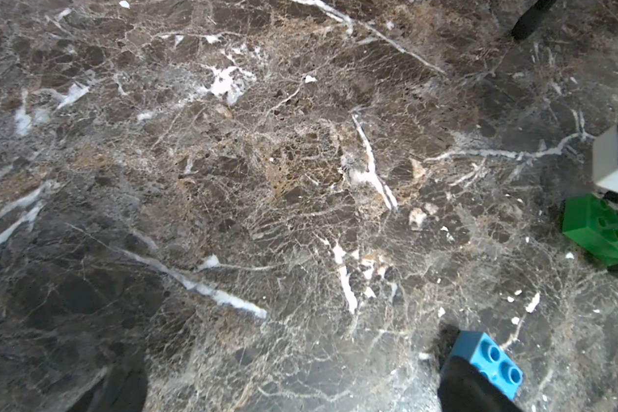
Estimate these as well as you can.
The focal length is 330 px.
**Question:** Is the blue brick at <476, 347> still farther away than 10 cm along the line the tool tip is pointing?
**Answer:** no

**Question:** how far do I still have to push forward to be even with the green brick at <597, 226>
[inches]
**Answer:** 5.9 in

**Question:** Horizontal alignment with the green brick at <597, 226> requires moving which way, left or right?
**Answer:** right

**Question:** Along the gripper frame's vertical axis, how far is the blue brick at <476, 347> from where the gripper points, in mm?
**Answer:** 80 mm down

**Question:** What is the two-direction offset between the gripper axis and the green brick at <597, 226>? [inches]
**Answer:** 9.4 in right; 2.1 in down

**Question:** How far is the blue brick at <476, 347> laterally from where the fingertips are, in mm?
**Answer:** 112 mm right

